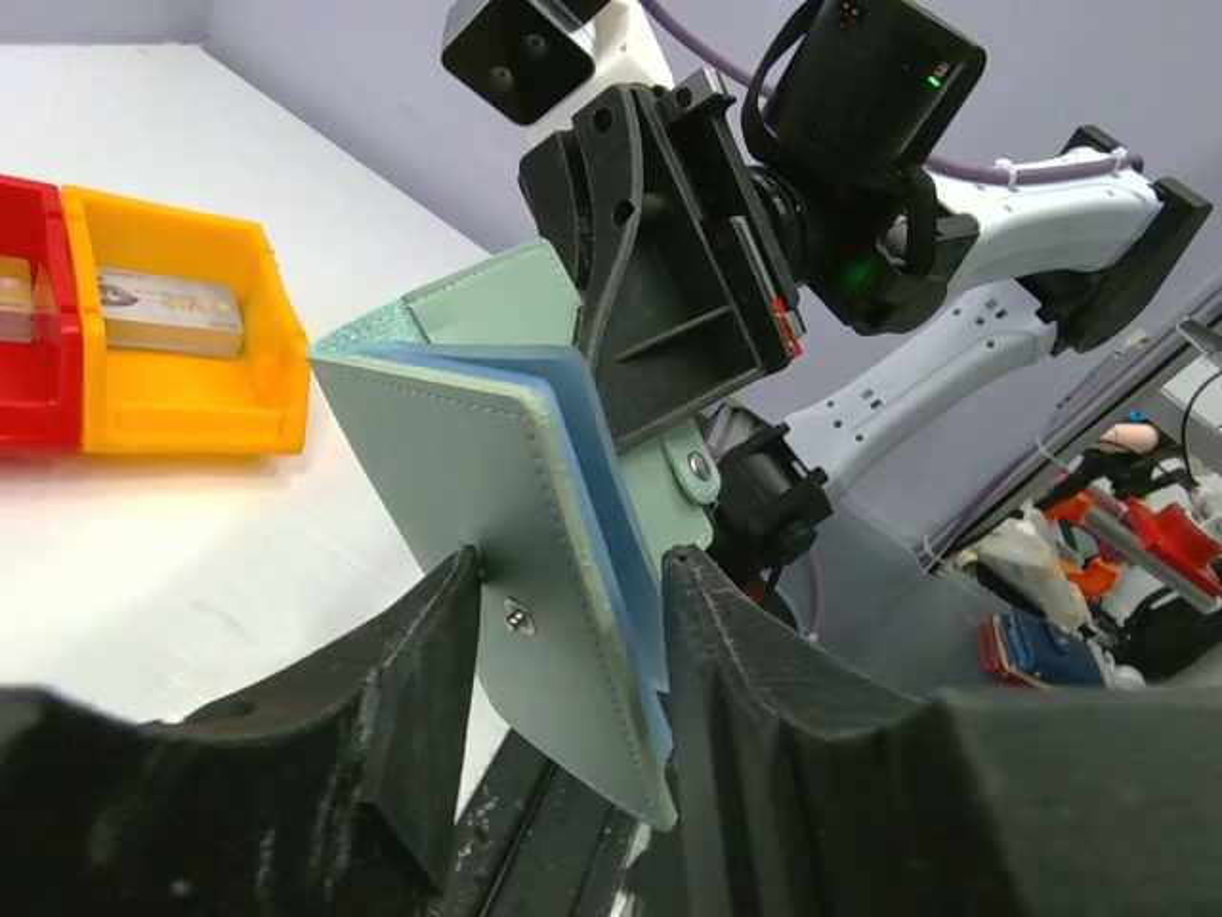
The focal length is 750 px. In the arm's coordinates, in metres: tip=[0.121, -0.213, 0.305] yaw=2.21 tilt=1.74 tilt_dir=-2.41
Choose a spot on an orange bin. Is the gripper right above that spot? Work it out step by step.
Orange bin: at (249, 411)
Where the gripper would land: (584, 562)
Error right in the image ≈ -0.120 m
Error up in the image ≈ 0.273 m
Image right, in the arm's axes = (cos(yaw), sin(yaw)) = (cos(2.21), sin(2.21)) = (-0.597, 0.803)
Image up, in the arm's axes = (-sin(yaw), cos(yaw)) = (-0.803, -0.597)
Move = error right × image right + error up × image up = -0.120 × (-0.597, 0.803) + 0.273 × (-0.803, -0.597) = (-0.148, -0.259) m
New position = tip + move = (0.121, -0.213) + (-0.148, -0.259) = (-0.027, -0.472) m
Length of the move = √((-0.148)² + (-0.259)²) = 0.298 m
Lined up (within 0.02 m)? 0.298 ≥ 0.02, so no
